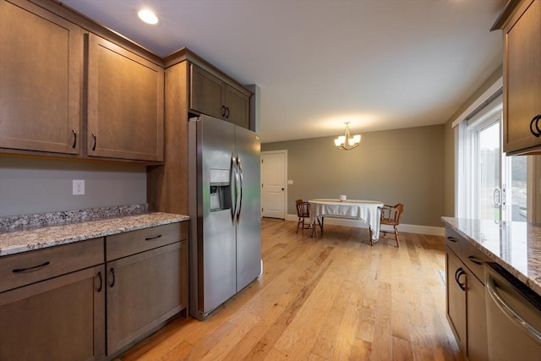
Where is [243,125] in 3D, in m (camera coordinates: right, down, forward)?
(-0.32, -0.67, 2.64)

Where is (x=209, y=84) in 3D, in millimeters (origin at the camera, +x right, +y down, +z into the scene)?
(-597, -939, 2119)

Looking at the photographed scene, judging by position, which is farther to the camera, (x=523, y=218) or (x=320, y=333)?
(x=523, y=218)

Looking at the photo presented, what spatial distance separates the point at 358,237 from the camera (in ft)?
14.7

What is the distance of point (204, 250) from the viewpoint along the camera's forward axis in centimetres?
184

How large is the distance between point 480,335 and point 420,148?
15.3 ft

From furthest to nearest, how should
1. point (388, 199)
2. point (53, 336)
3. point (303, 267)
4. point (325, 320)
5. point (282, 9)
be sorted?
point (388, 199) > point (303, 267) > point (325, 320) > point (282, 9) > point (53, 336)

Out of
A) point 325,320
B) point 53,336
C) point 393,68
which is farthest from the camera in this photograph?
point 393,68

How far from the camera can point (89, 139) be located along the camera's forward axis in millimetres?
1551

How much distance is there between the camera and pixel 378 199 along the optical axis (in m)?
5.25

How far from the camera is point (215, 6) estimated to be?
1.49m

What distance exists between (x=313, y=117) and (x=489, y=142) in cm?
257

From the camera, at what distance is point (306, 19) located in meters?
1.62

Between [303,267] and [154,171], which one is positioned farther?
[303,267]

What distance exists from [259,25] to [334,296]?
2.58 metres

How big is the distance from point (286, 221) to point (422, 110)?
4101 mm

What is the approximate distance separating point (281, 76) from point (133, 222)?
6.89 feet

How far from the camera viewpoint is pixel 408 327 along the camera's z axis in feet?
5.84

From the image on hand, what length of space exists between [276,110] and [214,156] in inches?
84.7

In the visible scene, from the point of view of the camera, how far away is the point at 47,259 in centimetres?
112

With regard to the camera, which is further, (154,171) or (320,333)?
(154,171)

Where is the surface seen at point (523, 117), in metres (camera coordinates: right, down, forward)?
(1.41, -0.35, 1.21)

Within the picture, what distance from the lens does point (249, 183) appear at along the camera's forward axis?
2369 mm
